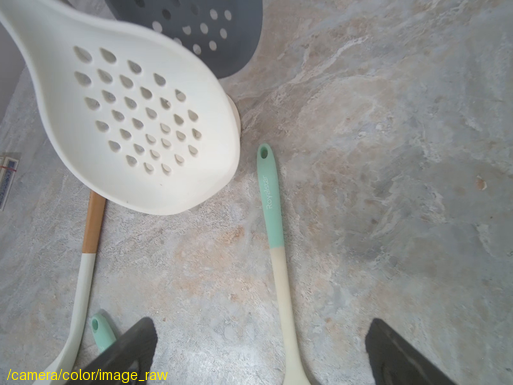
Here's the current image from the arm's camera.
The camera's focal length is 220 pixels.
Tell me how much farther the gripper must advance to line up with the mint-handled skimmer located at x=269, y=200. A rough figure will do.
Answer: Roughly 139 millimetres.
